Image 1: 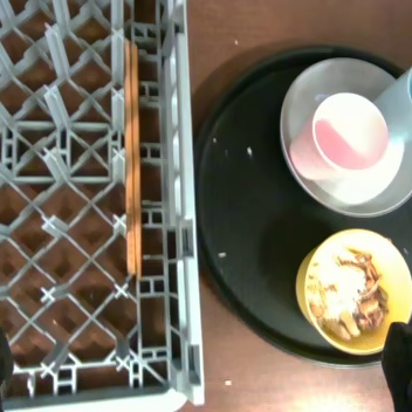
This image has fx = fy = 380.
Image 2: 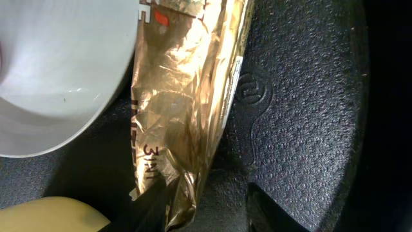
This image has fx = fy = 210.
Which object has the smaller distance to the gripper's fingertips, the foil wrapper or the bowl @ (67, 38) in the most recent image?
the foil wrapper
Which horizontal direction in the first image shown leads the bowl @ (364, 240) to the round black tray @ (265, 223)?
left
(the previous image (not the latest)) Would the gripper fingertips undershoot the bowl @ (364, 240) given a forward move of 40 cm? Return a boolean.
false
